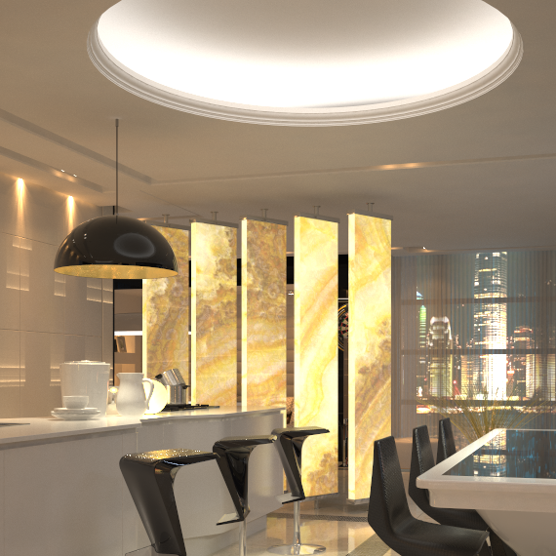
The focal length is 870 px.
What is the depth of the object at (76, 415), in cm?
471.6
